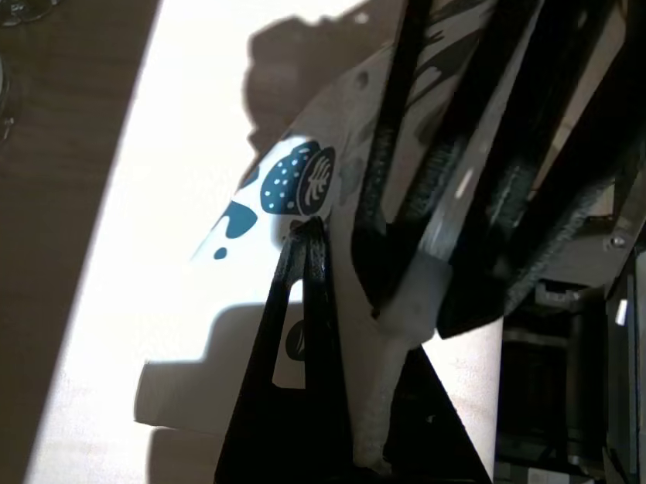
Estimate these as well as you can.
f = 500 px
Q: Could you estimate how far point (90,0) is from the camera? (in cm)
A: 26.7 centimetres
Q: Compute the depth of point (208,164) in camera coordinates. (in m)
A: 0.249 metres
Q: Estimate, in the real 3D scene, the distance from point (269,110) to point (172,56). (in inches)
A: 2.4 inches
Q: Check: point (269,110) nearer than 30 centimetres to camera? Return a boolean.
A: true
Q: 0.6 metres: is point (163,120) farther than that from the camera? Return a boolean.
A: false
